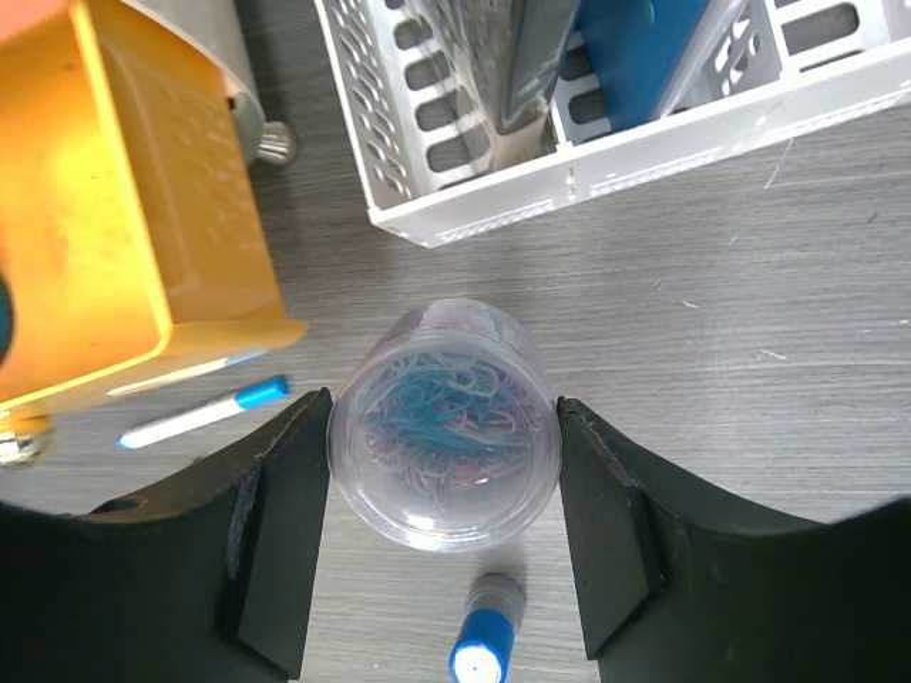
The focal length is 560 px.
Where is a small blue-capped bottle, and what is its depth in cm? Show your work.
Location: (494, 605)
Opposite edges: (463, 624), (514, 638)
Size in the image = √((514 − 463)² + (638 − 624)²) = 53 px
Actual size ≈ 2.6 cm
Depth = focal length × actual size ÷ size in the image = 560 × 2.6 ÷ 53 = 27.5 cm
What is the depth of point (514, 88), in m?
0.174
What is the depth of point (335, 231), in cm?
32.6
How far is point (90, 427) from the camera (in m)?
0.371
